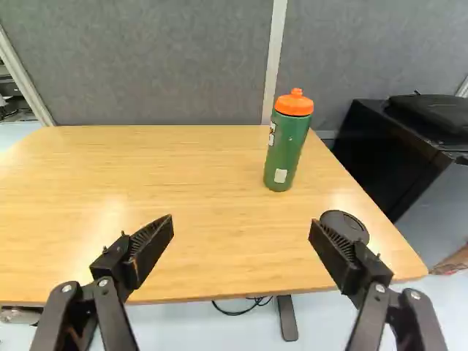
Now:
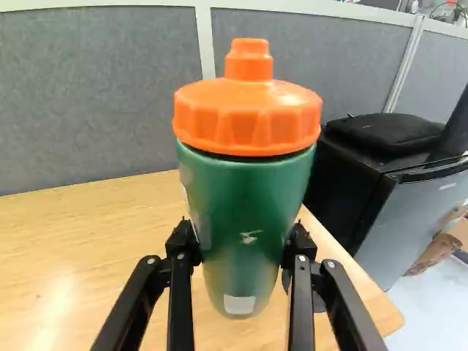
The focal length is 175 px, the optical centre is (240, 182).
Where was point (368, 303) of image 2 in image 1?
[397, 251]
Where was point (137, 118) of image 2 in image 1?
[203, 70]
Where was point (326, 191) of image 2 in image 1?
[371, 167]
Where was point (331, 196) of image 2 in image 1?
[376, 172]
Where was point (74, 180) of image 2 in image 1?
[144, 121]
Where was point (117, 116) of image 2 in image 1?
[187, 66]
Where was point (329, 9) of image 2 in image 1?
out of view
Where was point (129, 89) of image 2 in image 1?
[202, 40]
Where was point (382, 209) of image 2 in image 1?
[428, 187]
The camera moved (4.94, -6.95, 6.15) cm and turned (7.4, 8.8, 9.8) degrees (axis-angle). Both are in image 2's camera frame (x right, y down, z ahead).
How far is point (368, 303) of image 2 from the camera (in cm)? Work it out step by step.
In image 1: (397, 251)
Lens distortion: small
Without the rotation = (397, 251) rotated by (-7.4, -8.8, -9.8) degrees = (370, 244)
Disparity in y = 244 - 303 = -59 px
Pixels from centre = 244 - 182 = 62 px
Depth = (focal length × move down - pixels from centre × move ahead) / disparity = (175 × (-6.95) - 62 × 6.15) / (-59) = (-1216.25 - 381.3) / (-59) = -1597.55 / (-59) = 27.1 cm
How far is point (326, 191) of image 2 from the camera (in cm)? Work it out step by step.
In image 1: (371, 167)
Lens distortion: small
Without the rotation = (371, 167) rotated by (-7.4, -8.8, -9.8) degrees = (330, 172)
Disparity in y = 172 - 191 = -19 px
Pixels from centre = 172 - 182 = -10 px
Depth = (focal length × move down - pixels from centre × move ahead) / disparity = (175 × (-6.95) - (-10) × 6.15) / (-19) = (-1216.25 - (-61.5)) / (-19) = -1154.75 / (-19) = 60.8 cm
